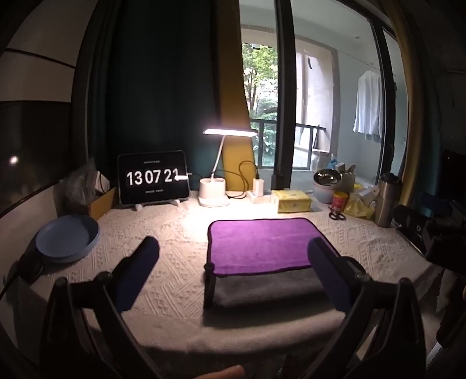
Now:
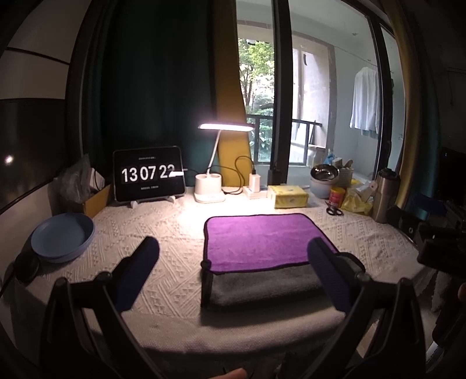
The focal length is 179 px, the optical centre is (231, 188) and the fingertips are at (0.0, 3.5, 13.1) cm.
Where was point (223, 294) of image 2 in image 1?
[226, 296]
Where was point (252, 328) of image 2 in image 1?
[253, 329]
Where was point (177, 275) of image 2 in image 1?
[181, 277]
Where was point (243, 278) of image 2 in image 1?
[245, 281]
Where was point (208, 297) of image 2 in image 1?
[211, 299]
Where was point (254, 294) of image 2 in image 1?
[256, 297]
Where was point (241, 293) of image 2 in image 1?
[244, 295]
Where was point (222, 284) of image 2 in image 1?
[225, 287]
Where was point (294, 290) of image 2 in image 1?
[296, 293]
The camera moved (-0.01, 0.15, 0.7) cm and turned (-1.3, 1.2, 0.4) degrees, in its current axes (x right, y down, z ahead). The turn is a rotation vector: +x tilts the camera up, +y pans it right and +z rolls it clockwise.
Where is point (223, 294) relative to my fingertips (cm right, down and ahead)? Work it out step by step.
Match in image 1: (226, 296)
Lens distortion: too large to triangulate
Depth ≈ 23.3 cm
Right of the camera ≈ -1.2 cm
Down from the camera ≈ 15.8 cm
From the fingertips = (right, down, depth) − fingertips = (-1.2, 15.8, 23.3) − (0.0, 3.5, 13.1) = (-1.2, 12.3, 10.2) cm
Between the fingers? no
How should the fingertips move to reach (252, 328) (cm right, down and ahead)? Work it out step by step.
Match in image 1: (253, 329)
Lens distortion: too large to triangulate
Depth ≈ 19.3 cm
Right of the camera ≈ 2.9 cm
Down from the camera ≈ 19.5 cm
From the fingertips = (right, down, depth) − fingertips = (2.9, 19.5, 19.3) − (0.0, 3.5, 13.1) = (2.9, 16.0, 6.2) cm
Between the fingers? no
